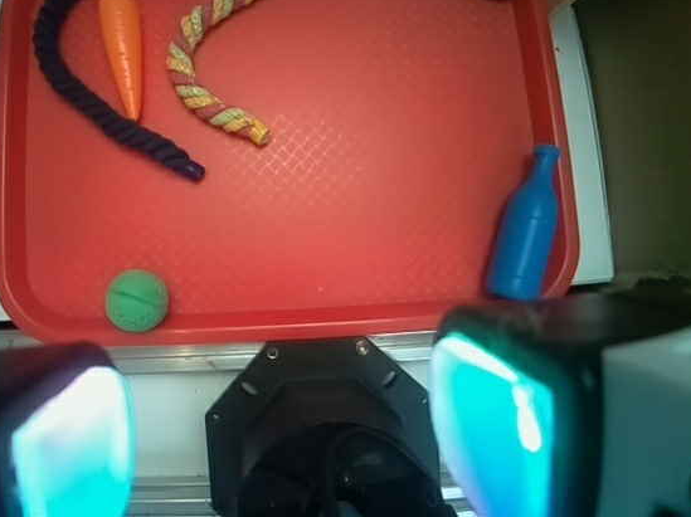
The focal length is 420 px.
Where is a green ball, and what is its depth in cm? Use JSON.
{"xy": [136, 303], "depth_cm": 27.1}
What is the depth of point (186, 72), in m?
0.30
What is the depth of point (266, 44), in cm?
30.9
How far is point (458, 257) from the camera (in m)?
0.30
